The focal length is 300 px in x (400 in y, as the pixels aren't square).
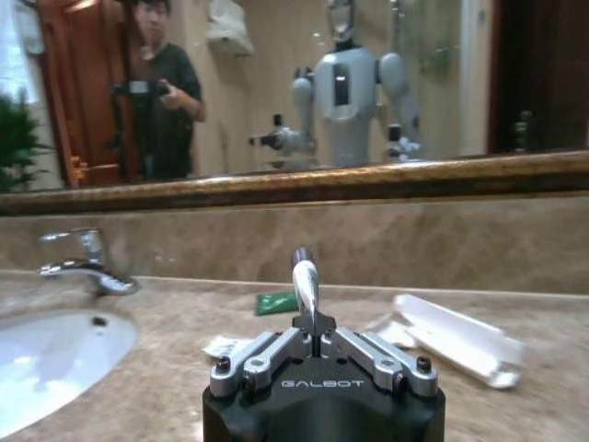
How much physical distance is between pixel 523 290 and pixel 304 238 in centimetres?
35.3

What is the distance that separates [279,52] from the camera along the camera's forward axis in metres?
2.244

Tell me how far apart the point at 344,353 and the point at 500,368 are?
0.963ft

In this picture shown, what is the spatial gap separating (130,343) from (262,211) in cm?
28.9

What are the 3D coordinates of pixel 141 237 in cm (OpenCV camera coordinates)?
(-33.9, 1.5, 65.1)

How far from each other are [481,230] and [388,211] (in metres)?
0.139

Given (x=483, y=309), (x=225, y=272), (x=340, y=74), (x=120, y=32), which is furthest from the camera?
(x=120, y=32)

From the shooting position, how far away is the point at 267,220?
22.12 inches

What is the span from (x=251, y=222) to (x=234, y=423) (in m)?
0.473

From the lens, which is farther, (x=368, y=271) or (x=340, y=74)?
(x=340, y=74)

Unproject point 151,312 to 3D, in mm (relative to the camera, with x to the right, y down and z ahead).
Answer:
(-285, 125, 584)

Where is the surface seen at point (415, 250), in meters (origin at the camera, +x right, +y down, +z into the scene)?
(0.192, 0.028, 0.481)

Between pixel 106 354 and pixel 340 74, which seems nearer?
pixel 106 354

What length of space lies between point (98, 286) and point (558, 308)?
2.847 ft

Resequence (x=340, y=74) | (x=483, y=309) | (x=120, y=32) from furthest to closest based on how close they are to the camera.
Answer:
(x=120, y=32), (x=340, y=74), (x=483, y=309)

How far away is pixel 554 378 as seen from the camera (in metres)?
0.340

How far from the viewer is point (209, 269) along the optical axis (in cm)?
63.8

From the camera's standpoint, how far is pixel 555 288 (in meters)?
0.448

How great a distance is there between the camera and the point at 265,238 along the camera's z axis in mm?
579

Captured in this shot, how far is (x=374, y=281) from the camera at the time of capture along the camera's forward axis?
1.670 ft

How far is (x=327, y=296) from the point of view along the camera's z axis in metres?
0.532

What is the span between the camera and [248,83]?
91.62 inches

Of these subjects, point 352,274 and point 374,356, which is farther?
point 352,274
